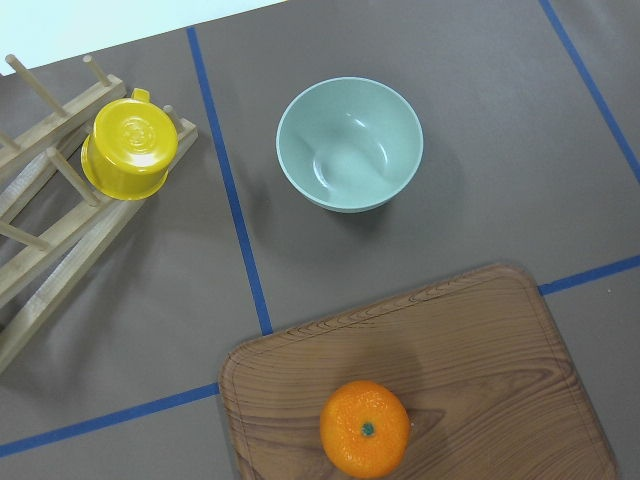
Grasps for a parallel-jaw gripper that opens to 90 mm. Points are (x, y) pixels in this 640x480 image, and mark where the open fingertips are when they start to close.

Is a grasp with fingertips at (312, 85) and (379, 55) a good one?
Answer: No

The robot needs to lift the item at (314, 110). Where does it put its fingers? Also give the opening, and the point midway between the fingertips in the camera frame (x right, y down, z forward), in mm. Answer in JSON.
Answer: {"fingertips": [[357, 156], [429, 158]], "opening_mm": 71, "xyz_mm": [72, -84, 458]}

